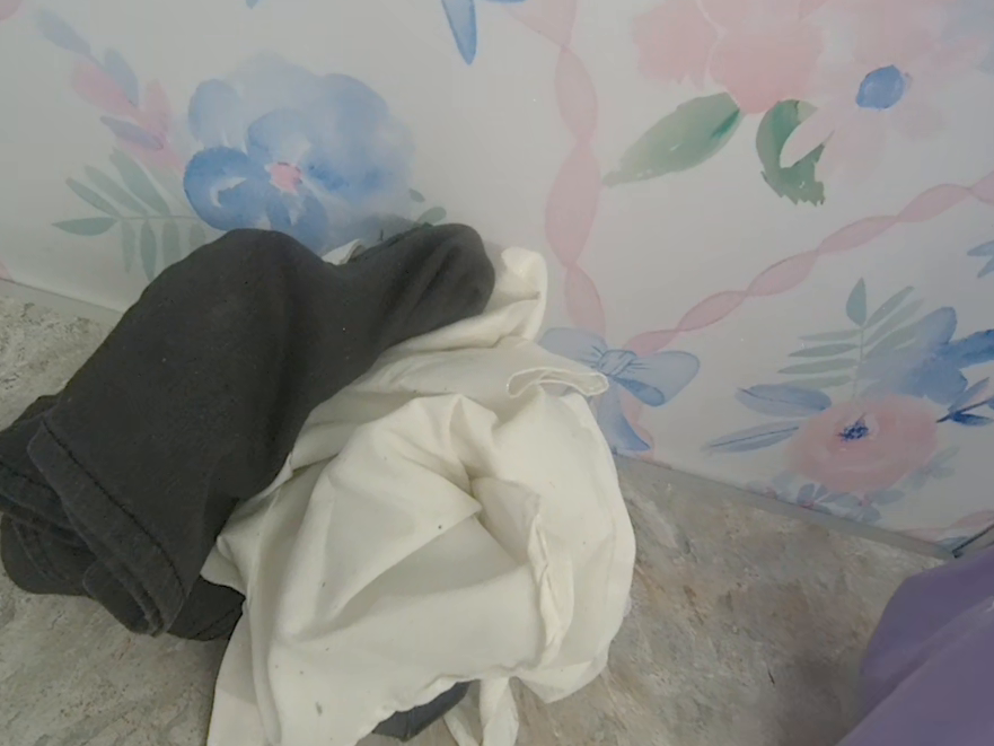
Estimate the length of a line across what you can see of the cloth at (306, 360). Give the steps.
Actual size ≈ 28.6 cm
Endpoints: (29, 589), (468, 228)
Apparent size = √((468 - 29)² + (589 - 228)²) = 568 px
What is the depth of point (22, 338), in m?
0.512
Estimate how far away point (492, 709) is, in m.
0.416
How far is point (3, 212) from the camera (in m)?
0.522
